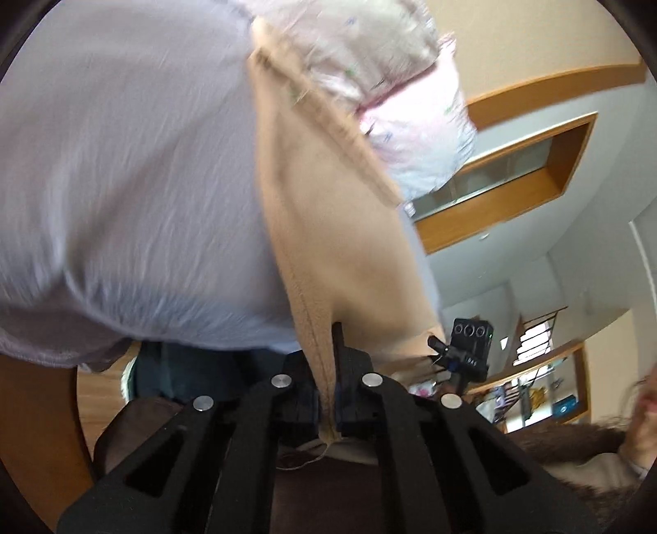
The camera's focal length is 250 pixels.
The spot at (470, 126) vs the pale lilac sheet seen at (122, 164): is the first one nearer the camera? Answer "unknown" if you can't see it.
No.

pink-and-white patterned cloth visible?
Yes.

